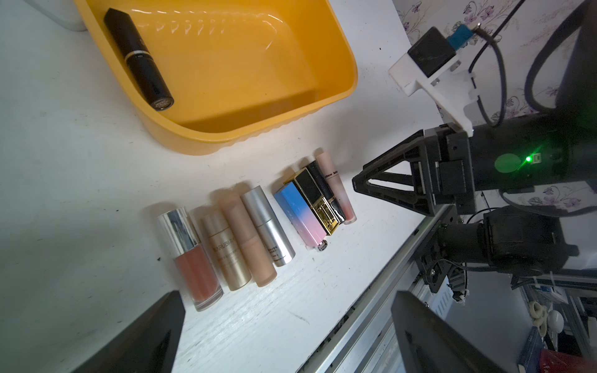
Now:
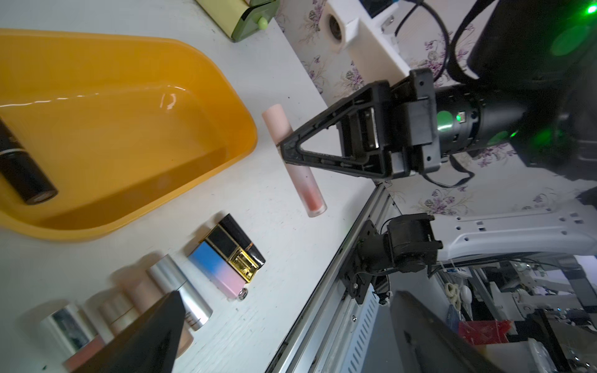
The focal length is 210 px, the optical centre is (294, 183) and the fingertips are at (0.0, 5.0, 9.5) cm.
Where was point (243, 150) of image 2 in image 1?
[338, 92]
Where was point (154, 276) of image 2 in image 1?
[246, 203]
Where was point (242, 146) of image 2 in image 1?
[337, 88]
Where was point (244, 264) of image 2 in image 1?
[327, 215]
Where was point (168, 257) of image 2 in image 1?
[259, 188]
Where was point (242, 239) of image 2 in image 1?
[325, 190]
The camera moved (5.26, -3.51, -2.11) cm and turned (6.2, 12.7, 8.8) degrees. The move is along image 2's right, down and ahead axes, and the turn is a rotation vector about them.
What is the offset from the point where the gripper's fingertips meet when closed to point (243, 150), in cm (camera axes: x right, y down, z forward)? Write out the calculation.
Match in image 1: (338, 92)
Lens distortion: small
Without the rotation = (338, 92) rotated by (-6.2, -12.7, -8.8) degrees = (278, 117)
Parallax in x = 278 - 243 = 35 px
Pixels from centre = 278 - 294 = -16 px
Depth = (focal length * move right - pixels from centre * move ahead) / parallax = (210 * 5.26 - (-16) * (-2.11)) / 35 = (1104.6 - 33.76) / 35 = 1070.84 / 35 = 30.6 cm
Right of the camera: about -7.5 cm
Down from the camera: about -4.6 cm
Offset = (right, down, depth) - fingertips = (-7.5, -4.6, 30.6) - (0.0, 5.0, 9.5) = (-7.5, -9.6, 21.1) cm
Between the fingers? no
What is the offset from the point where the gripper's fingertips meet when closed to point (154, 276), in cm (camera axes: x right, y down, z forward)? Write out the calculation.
Match in image 1: (246, 203)
Lens distortion: small
Without the rotation = (246, 203) rotated by (-6.2, -12.7, -8.8) degrees = (198, 241)
Parallax in x = 198 - 154 = 44 px
Pixels from centre = 198 - 294 = -96 px
Depth = (focal length * move right - pixels from centre * move ahead) / parallax = (210 * 5.26 - (-96) * (-2.11)) / 44 = (1104.6 - 202.56) / 44 = 902.04 / 44 = 20.5 cm
Right of the camera: about -13.8 cm
Down from the camera: about 8.5 cm
Offset = (right, down, depth) - fingertips = (-13.8, 8.5, 20.5) - (0.0, 5.0, 9.5) = (-13.8, 3.5, 11.0) cm
Between the fingers? no
